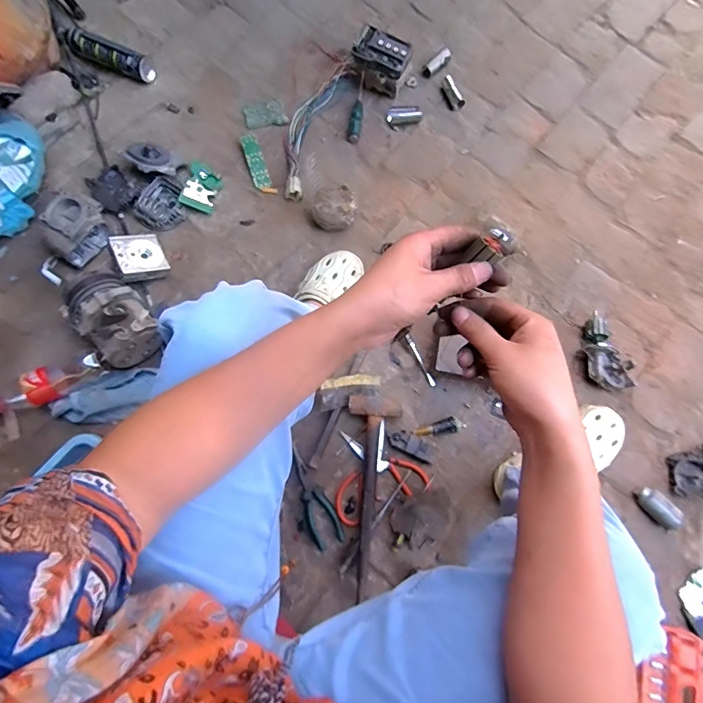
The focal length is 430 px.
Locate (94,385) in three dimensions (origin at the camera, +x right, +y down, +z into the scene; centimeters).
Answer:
(-47.9, 6.3, 80.1)

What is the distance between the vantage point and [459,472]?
805mm

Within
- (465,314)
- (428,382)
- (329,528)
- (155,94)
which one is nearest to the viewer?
(465,314)

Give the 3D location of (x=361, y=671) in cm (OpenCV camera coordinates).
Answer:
(1.0, 31.4, 42.2)

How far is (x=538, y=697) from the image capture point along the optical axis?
29.7 cm

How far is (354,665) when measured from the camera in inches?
16.84

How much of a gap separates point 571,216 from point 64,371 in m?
1.053

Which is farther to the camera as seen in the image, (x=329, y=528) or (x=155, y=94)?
(x=155, y=94)

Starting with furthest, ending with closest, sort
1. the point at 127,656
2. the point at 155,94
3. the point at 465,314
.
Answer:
the point at 155,94 → the point at 465,314 → the point at 127,656

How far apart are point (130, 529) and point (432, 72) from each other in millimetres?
1070

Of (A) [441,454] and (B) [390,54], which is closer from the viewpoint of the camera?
(A) [441,454]

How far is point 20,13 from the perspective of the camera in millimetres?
821

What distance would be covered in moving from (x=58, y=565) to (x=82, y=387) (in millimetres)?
649

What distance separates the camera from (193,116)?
3.154 ft

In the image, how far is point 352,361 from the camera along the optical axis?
83.4cm

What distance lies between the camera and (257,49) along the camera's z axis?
3.288ft

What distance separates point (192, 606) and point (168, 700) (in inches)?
4.49

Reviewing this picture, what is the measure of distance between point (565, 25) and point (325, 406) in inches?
41.96

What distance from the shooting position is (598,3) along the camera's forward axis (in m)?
1.033

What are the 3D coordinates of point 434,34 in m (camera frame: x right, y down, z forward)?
(0.196, -0.746, 1.009)

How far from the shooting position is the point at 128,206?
2.907 feet

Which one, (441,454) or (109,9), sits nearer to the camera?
(441,454)

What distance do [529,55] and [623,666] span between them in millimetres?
1167
